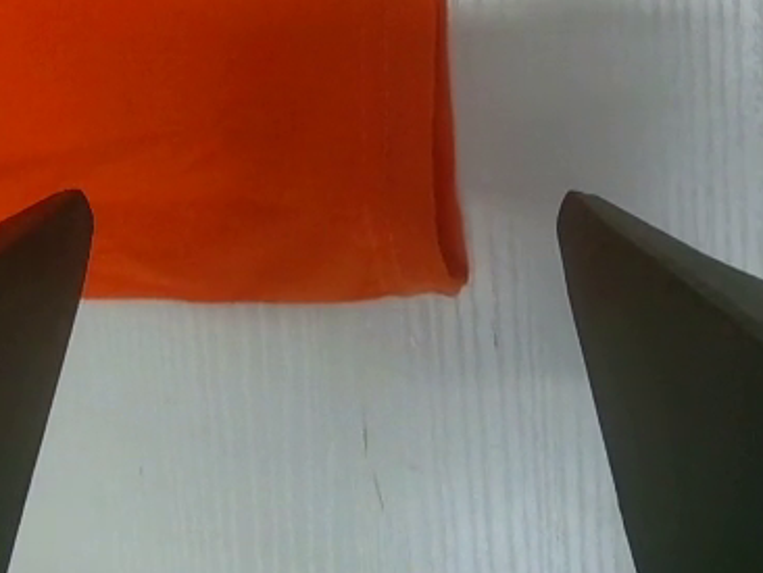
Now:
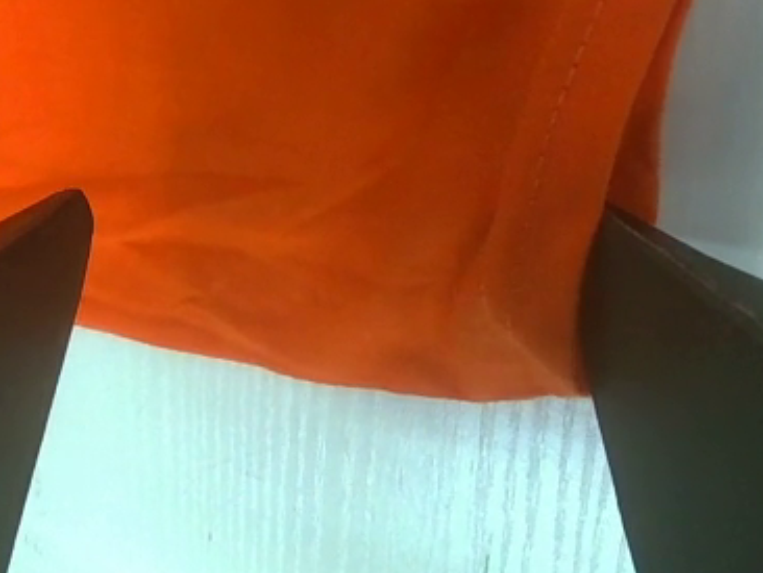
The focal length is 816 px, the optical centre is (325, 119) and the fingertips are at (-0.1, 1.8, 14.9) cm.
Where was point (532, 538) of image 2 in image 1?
[403, 411]
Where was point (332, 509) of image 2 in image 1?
[238, 416]
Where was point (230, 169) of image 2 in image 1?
[127, 138]
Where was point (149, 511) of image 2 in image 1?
[85, 457]
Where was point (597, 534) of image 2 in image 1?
[453, 401]
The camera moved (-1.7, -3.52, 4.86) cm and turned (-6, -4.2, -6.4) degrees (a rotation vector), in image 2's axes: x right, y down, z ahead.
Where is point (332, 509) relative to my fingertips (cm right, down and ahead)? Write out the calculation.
In image 1: (238, 416)
Lens distortion: small
With the camera's turn undone = (238, 416) rotated by (6, 4.2, 6.4) degrees = (273, 313)
Shift in y = 313 - 509 = -196 px
Pixels from centre = 313 - 119 = 194 px
Depth = (focal length × move down - pixels from centre × move ahead) / shift = (816 × (-3.52) - 194 × 4.86) / (-196) = (-2872.32 - 942.84) / (-196) = -3815.16 / (-196) = 19.5 cm
Right of the camera = (x - centre x) × depth / focal length = (332 - 325) × 19.5 / 816 = 0.2 cm
Down from the camera = (y - centre y) × depth / focal length = (509 - 119) × 19.5 / 816 = 9.3 cm
Offset = (right, down, depth) - fingertips = (0.2, 9.3, 19.5) - (-0.1, 1.8, 14.9) = (0.3, 7.5, 4.6) cm
Between the fingers? no
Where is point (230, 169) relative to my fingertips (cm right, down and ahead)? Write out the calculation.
In image 1: (127, 138)
Lens distortion: small
With the camera's turn undone = (127, 138) rotated by (6, 4.2, 6.4) degrees = (192, 34)
Shift in y = 34 - 169 = -135 px
Pixels from centre = 34 - 119 = -85 px
Depth = (focal length × move down - pixels from centre × move ahead) / shift = (816 × (-3.52) - (-85) × 4.86) / (-135) = (-2872.32 - (-413.1)) / (-135) = -2459.22 / (-135) = 18.2 cm
Right of the camera = (x - centre x) × depth / focal length = (230 - 325) × 18.2 / 816 = -2.1 cm
Down from the camera = (y - centre y) × depth / focal length = (169 - 119) × 18.2 / 816 = 1.1 cm
Offset = (right, down, depth) - fingertips = (-2.1, 1.1, 18.2) - (-0.1, 1.8, 14.9) = (-2.0, -0.7, 3.3) cm
Between the fingers? no
